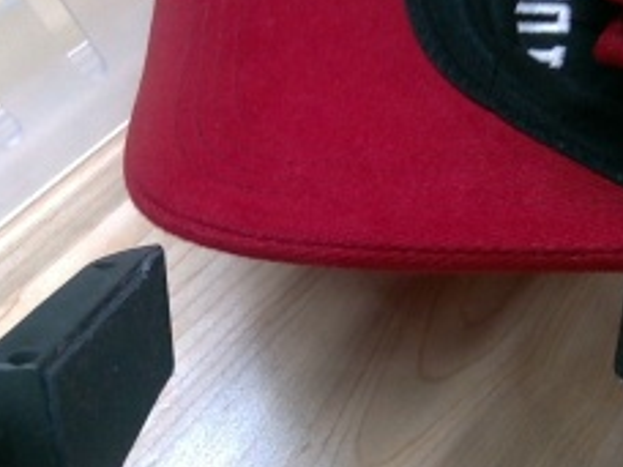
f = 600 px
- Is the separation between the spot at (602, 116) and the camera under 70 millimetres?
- no
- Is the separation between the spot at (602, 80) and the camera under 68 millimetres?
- no
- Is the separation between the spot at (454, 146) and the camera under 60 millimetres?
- no
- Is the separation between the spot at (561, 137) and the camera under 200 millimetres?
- yes
